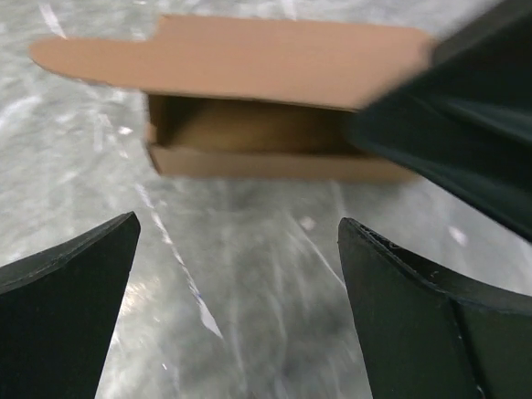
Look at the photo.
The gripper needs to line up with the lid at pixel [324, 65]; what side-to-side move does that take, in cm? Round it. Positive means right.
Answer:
+4
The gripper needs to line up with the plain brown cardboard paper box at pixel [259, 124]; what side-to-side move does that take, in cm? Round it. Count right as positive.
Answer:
+1
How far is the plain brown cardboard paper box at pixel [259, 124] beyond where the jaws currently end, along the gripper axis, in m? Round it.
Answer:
0.11
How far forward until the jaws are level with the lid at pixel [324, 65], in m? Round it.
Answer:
0.05
